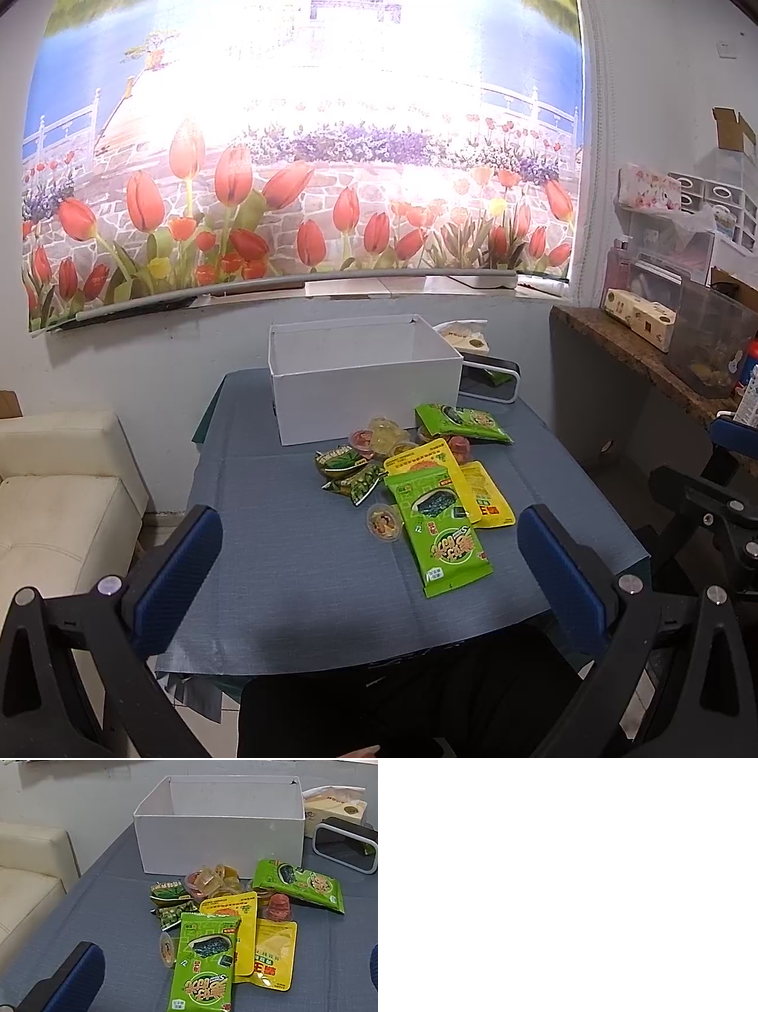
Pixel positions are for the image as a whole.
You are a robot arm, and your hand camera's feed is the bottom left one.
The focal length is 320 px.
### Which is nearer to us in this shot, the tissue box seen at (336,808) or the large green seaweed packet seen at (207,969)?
the large green seaweed packet

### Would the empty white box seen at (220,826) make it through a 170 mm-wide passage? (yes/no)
no

